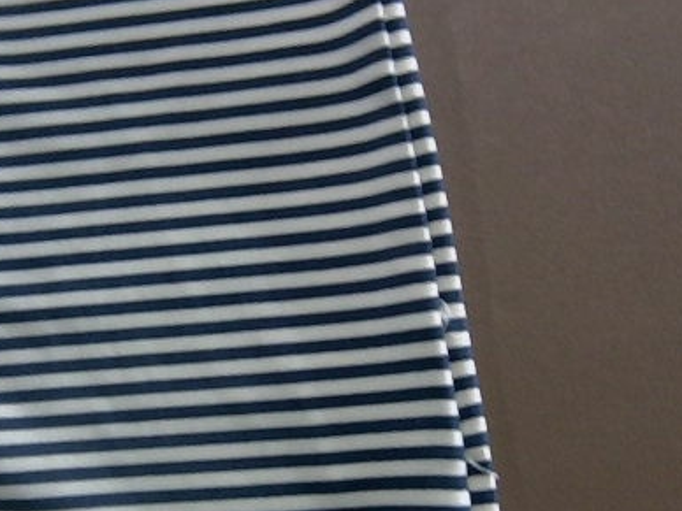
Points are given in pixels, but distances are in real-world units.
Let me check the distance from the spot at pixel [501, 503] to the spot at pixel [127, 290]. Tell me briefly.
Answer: Roughly 10.1 cm in a straight line.
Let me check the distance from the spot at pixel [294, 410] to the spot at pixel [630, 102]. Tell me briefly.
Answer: Roughly 10.4 cm in a straight line.
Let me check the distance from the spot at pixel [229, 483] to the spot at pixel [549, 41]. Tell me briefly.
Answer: Roughly 12.6 cm in a straight line.
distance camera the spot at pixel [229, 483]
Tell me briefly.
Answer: It's 18.3 cm away.
